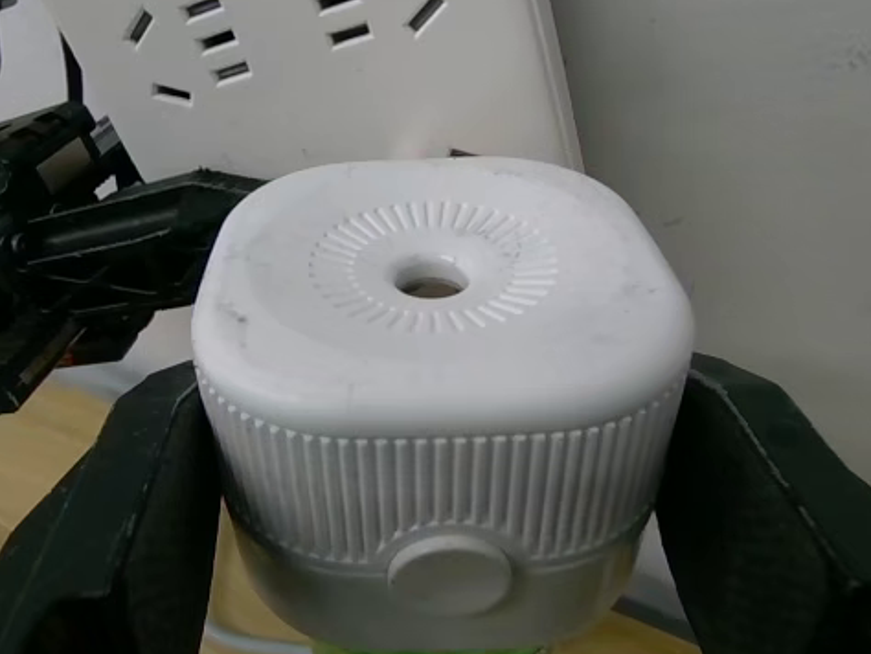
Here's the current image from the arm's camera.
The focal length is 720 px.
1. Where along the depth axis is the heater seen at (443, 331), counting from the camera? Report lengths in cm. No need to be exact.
7 cm.
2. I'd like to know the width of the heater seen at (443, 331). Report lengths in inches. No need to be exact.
2 in.
